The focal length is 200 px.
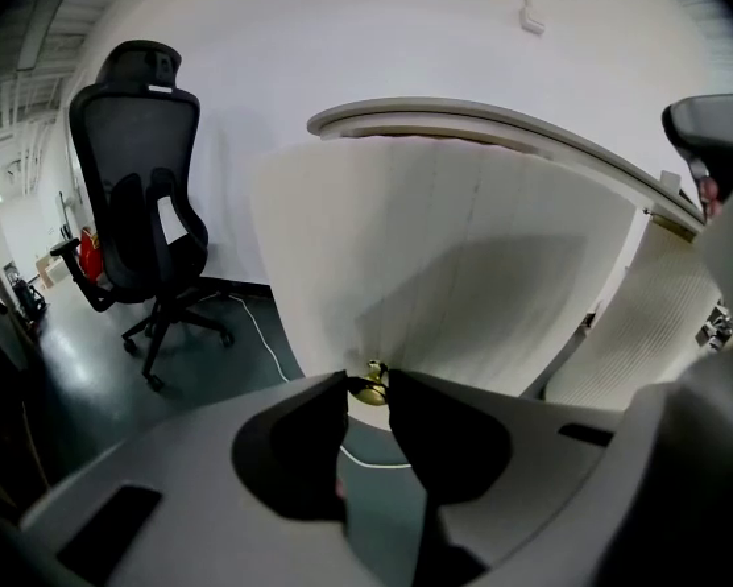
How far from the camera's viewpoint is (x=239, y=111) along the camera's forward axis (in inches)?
19.55

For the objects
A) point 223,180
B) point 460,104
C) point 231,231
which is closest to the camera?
point 460,104

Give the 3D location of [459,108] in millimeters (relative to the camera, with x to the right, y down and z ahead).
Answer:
(88, -171, 131)

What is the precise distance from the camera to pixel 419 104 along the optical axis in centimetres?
13.9

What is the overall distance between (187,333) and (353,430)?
0.899 m

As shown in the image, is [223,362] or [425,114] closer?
[425,114]

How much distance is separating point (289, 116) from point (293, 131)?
0.057 m

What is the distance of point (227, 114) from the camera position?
499 mm

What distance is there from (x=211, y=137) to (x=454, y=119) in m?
0.969

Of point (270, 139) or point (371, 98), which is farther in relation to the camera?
point (270, 139)

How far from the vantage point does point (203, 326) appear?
716 millimetres

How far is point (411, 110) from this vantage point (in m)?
0.150

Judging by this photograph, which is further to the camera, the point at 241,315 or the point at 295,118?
the point at 241,315

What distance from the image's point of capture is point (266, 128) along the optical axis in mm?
540

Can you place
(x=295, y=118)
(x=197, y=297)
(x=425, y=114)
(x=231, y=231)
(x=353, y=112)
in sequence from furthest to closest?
(x=197, y=297)
(x=231, y=231)
(x=295, y=118)
(x=353, y=112)
(x=425, y=114)

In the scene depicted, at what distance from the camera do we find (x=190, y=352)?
0.703 m

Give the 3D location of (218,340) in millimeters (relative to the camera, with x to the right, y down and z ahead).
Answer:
(-667, 225, 770)

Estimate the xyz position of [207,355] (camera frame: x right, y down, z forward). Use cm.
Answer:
(-67.8, 27.8, 70.7)

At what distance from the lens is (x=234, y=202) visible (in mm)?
723

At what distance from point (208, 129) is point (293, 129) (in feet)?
1.372

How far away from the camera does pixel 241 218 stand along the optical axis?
2.509 feet

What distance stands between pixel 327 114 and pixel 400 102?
0.098m

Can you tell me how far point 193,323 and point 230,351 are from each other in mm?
215
